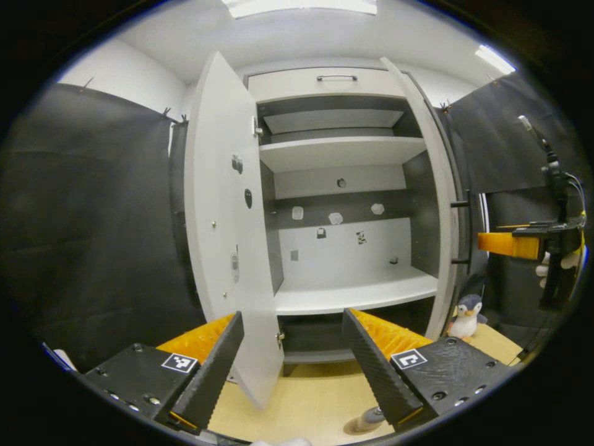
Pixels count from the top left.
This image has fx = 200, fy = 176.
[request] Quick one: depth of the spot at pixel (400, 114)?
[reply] About 50.8 centimeters.
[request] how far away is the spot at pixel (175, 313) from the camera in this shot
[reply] About 82.7 centimeters.
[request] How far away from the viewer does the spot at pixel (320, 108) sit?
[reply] About 48.4 centimeters.
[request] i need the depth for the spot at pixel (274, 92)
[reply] About 41.2 centimeters.
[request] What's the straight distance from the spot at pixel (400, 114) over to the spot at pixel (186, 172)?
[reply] About 67.4 centimeters.
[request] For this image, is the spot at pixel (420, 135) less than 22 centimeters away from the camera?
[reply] No.
